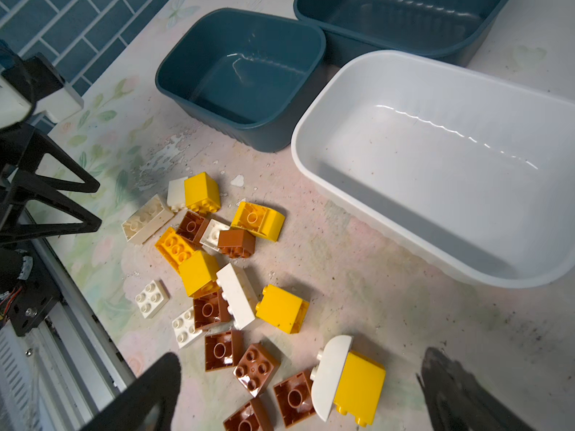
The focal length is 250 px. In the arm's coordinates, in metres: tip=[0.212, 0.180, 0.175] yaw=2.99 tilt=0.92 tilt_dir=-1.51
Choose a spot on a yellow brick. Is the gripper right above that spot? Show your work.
Yellow brick: at (282, 308)
Going straight down, the gripper lands at: (334, 351)
Offset right in the picture ~ -0.048 m
Offset up in the picture ~ 0.034 m
Picture right, in the arm's axes = (cos(yaw), sin(yaw)) = (cos(2.99), sin(2.99)) = (-0.989, 0.151)
Picture up, in the arm's axes = (-sin(yaw), cos(yaw)) = (-0.151, -0.989)
Move = offset right * picture right + offset up * picture up = -0.048 * (-0.989, 0.151) + 0.034 * (-0.151, -0.989) = (0.042, -0.041) m
Target = tip + move = (0.212, 0.180) + (0.042, -0.041) = (0.254, 0.139) m
Distance to move = sqrt(0.042**2 + (-0.041)**2) = 0.059 m
Lined up (within 0.02 m)? 0.059 >= 0.02, so no
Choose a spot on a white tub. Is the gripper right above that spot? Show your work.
White tub: at (476, 166)
Going straight down, the gripper lands at: (334, 351)
Offset right in the picture ~ 0.158 m
Offset up in the picture ~ 0.164 m
Picture right, in the arm's axes = (cos(yaw), sin(yaw)) = (cos(2.99), sin(2.99)) = (-0.989, 0.151)
Picture up, in the arm's axes = (-sin(yaw), cos(yaw)) = (-0.151, -0.989)
Move = offset right * picture right + offset up * picture up = 0.158 * (-0.989, 0.151) + 0.164 * (-0.151, -0.989) = (-0.181, -0.138) m
Target = tip + move = (0.212, 0.180) + (-0.181, -0.138) = (0.031, 0.042) m
Distance to move = sqrt((-0.181)**2 + (-0.138)**2) = 0.228 m
Lined up (within 0.02 m)? 0.228 >= 0.02, so no
